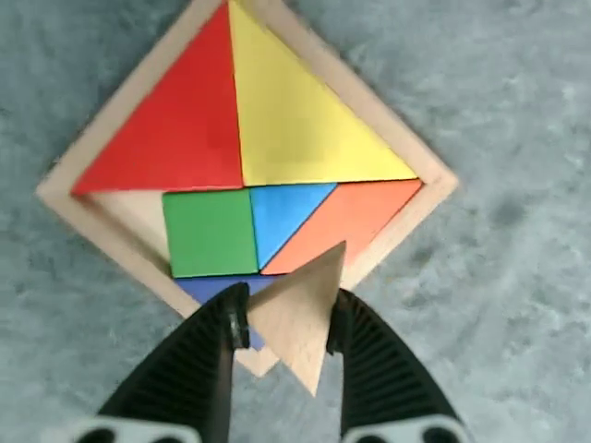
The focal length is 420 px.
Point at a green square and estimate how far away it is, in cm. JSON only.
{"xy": [210, 231], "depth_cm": 17.1}
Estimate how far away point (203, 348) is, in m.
0.096
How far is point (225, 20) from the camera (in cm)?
15.4
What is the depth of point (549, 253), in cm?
18.3
